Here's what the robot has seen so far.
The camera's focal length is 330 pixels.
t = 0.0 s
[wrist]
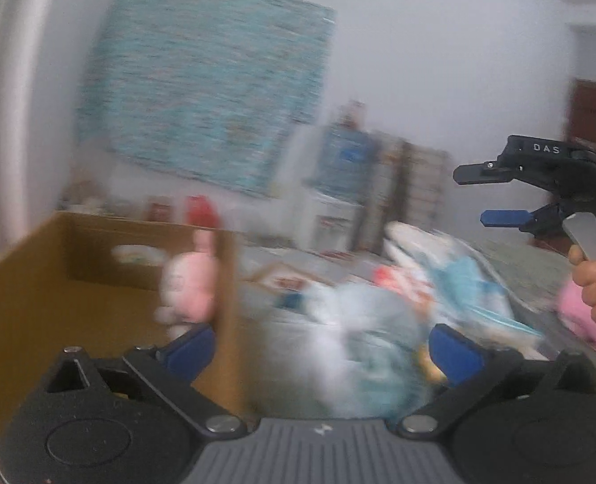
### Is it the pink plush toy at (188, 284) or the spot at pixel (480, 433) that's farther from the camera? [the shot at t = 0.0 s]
pink plush toy at (188, 284)

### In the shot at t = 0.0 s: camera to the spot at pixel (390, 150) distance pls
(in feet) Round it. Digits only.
6

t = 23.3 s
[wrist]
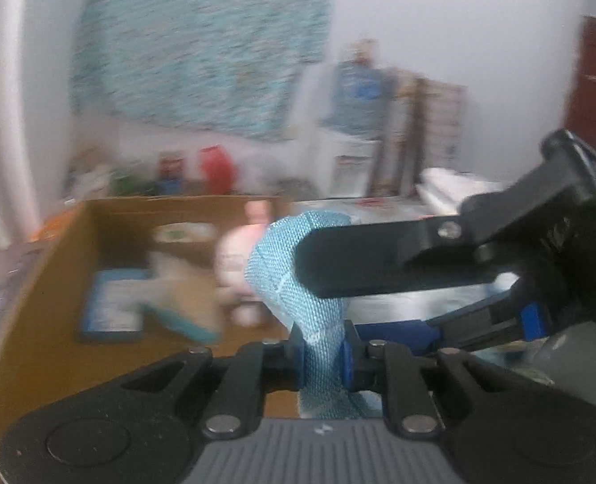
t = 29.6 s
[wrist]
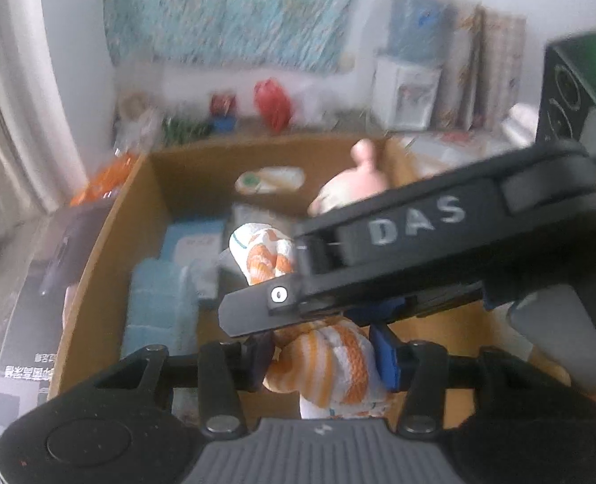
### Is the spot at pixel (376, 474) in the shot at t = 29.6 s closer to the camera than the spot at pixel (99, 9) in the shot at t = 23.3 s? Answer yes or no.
yes

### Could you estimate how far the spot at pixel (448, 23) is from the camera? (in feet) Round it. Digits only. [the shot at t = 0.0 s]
6

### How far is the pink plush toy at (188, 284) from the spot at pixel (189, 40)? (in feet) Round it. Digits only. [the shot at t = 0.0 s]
6

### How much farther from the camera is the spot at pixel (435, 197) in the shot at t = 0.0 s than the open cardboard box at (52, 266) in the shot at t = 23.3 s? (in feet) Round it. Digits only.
6

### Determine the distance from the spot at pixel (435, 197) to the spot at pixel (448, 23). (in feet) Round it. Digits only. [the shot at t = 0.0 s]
4

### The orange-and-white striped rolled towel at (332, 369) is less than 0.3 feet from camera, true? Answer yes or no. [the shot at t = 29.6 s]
no

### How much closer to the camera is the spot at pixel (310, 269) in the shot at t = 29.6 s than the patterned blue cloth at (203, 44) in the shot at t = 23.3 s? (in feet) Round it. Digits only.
5

